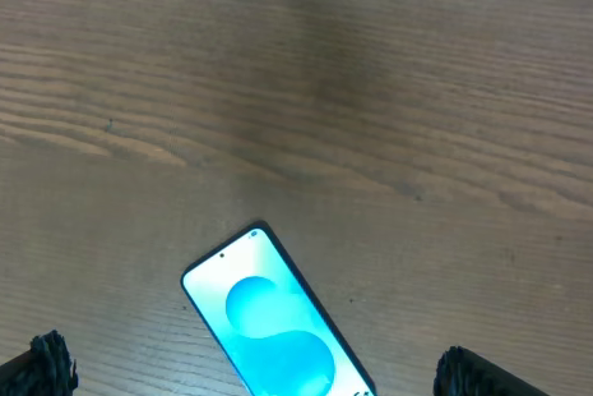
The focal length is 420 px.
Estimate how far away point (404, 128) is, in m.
0.319
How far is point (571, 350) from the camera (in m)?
0.300
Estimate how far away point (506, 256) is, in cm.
30.8
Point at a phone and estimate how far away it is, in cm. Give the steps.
Position in the image: (296, 364)
Endpoints: (236, 368), (324, 311)
Apparent size = sqrt((324 - 236)^2 + (368 - 311)^2) = 105 px
True size ≈ 7.6 cm
Depth = focal length * true size / apparent size = 420 * 7.6 / 105 = 30.4 cm
